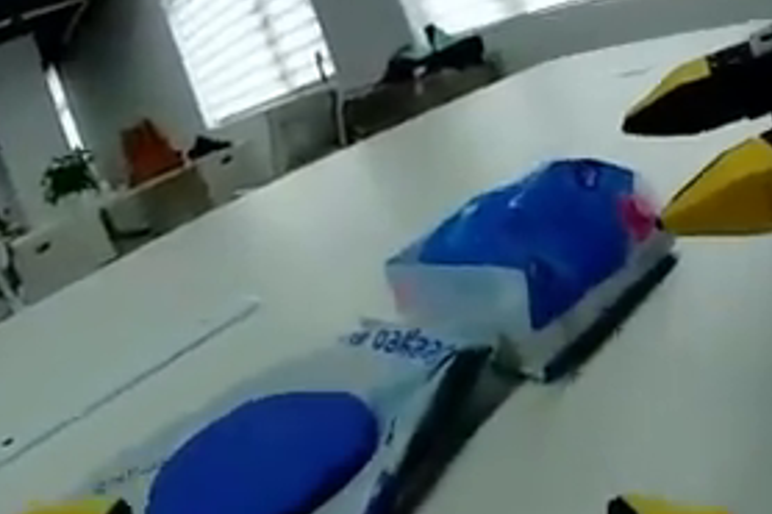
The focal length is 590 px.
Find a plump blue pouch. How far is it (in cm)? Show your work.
Pixel: (540, 245)
Opposite edges: (481, 191), (585, 332)
Size in pixels = √((585 − 481)² + (332 − 191)²) = 175 px
Physical size ≈ 8.5 cm
Distance from the camera = focal length × physical size / size in pixels = 590 × 8.5 / 175 = 28.7 cm
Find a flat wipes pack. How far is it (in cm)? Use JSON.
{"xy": [270, 482], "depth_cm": 21.7}
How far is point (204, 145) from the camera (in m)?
3.805
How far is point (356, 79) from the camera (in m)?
3.550
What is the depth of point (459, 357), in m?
0.243
